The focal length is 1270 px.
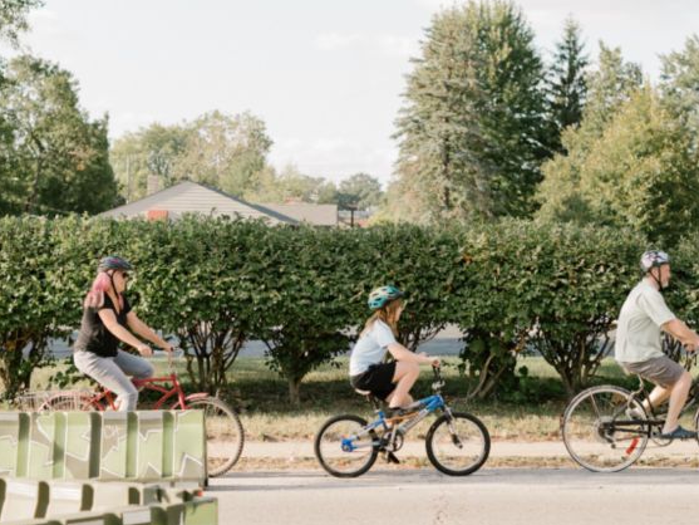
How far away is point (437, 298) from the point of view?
15175 millimetres

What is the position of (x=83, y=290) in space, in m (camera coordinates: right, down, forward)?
(-3.14, 0.33, 14.87)

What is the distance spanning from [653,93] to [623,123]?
153 inches

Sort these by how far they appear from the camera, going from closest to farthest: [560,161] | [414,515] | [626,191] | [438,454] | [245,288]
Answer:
[414,515], [438,454], [245,288], [626,191], [560,161]

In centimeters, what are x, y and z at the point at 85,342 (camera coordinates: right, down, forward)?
(-239, 72, 1139)

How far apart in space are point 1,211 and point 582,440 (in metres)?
63.6

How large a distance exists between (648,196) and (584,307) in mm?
46022

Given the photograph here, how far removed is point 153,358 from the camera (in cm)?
1920

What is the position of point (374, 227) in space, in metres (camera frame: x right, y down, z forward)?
(0.30, -0.42, 15.44)

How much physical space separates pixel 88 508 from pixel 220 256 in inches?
331

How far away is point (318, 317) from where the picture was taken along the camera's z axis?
15021 mm

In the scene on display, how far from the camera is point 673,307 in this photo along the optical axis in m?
15.1

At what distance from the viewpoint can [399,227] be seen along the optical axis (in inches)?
607

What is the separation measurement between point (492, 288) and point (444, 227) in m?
1.01

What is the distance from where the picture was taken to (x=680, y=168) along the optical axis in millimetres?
60813

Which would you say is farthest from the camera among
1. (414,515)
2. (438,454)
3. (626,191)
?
(626,191)

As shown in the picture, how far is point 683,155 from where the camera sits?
61343mm

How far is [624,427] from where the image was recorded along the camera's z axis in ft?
39.5

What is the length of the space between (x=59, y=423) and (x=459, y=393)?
7.13m

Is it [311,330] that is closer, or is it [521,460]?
[521,460]

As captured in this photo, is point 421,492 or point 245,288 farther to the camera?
point 245,288

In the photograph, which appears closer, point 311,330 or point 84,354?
point 84,354

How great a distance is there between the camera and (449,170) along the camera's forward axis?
7965cm
